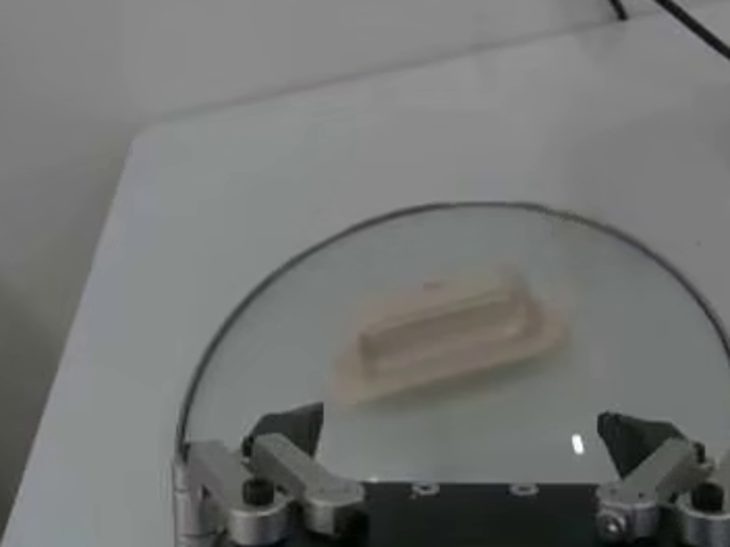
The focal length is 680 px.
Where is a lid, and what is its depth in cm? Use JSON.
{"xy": [517, 322], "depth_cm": 31.8}
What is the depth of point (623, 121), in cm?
49.8
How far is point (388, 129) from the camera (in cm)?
53.1
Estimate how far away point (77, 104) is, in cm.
57.5
